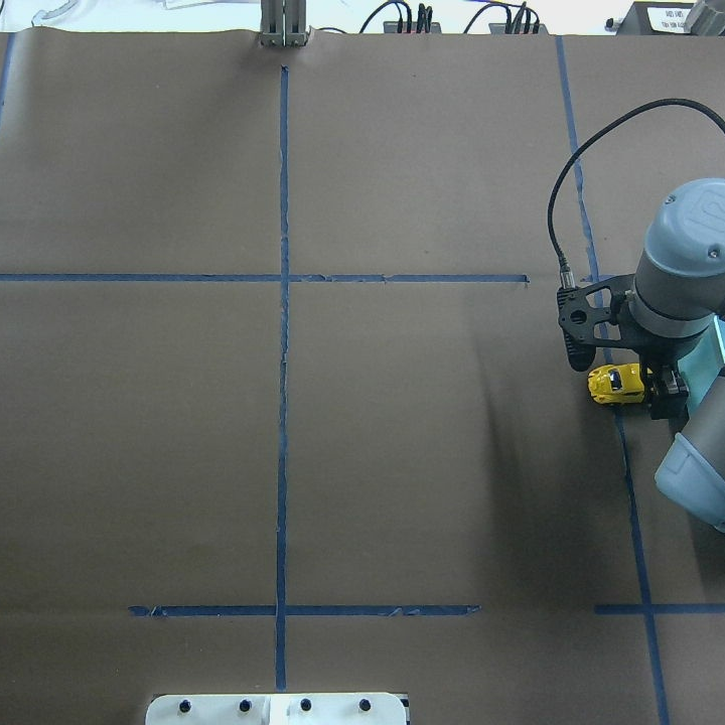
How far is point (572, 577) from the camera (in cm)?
77.0
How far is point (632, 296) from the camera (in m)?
0.64
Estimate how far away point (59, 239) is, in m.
0.92
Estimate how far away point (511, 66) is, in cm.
102.4
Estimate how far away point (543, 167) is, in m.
0.96
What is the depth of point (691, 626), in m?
0.76
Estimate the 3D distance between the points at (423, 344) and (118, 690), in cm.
51.4
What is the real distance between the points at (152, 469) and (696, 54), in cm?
96.8
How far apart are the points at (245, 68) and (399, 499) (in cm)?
65.0
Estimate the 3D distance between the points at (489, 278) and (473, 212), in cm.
10.0
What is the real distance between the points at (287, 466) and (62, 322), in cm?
33.2
